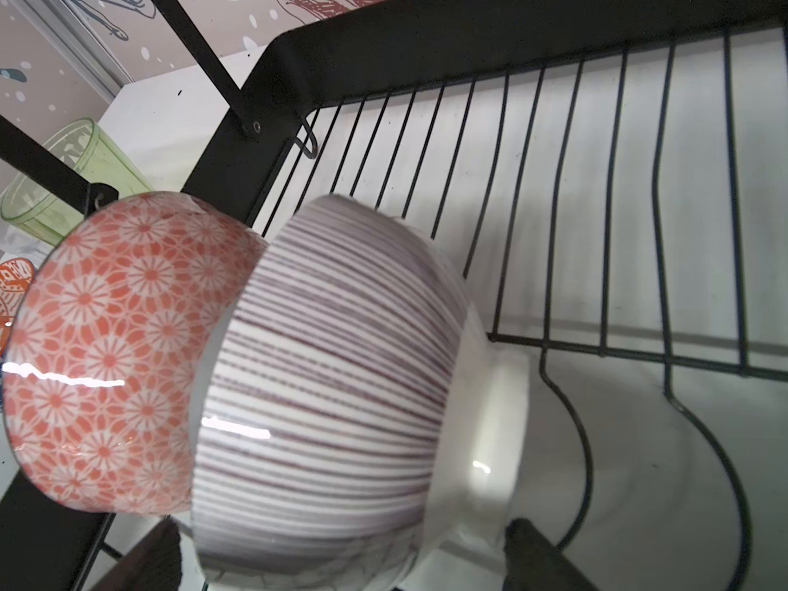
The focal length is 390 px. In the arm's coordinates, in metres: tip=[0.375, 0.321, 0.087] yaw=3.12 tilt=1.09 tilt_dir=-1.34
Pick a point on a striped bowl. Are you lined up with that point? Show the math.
Striped bowl: pixel (330, 366)
Spot straight below the gripper: (339, 537)
Offset right in the image: about 0.015 m, after correcting for the viewing angle (in raw pixels, the point is left of the landing spot)
Offset up in the image: about 0.023 m
Image right, in the arm's axes = (cos(yaw), sin(yaw)) = (cos(3.12), sin(3.12)) = (-1.000, 0.022)
Image up, in the arm's axes = (-sin(yaw), cos(yaw)) = (-0.022, -1.000)
Move = offset right * image right + offset up * image up = 0.015 * (-1.000, 0.022) + 0.023 * (-0.022, -1.000) = (-0.016, -0.023) m
Target = tip + move = (0.375, 0.321) + (-0.016, -0.023) = (0.359, 0.298) m
Length of the move = sqrt((-0.016)^2 + (-0.023)^2) = 0.028 m
Lined up (within 0.02 m)? 0.028 >= 0.02, so no
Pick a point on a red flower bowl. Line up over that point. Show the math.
Red flower bowl: pixel (116, 348)
Spot straight below the gripper: (339, 537)
Offset right in the image: about -0.048 m
Offset up in the image: about 0.041 m
Image right, in the arm's axes = (cos(yaw), sin(yaw)) = (cos(3.12), sin(3.12)) = (-1.000, 0.022)
Image up, in the arm's axes = (-sin(yaw), cos(yaw)) = (-0.022, -1.000)
Move = offset right * image right + offset up * image up = -0.048 * (-1.000, 0.022) + 0.041 * (-0.022, -1.000) = (0.047, -0.042) m
Target = tip + move = (0.375, 0.321) + (0.047, -0.042) = (0.422, 0.279) m
Length of the move = sqrt(0.047^2 + (-0.042)^2) = 0.063 m
Already lined up (within 0.02 m)? 0.063 >= 0.02, so no
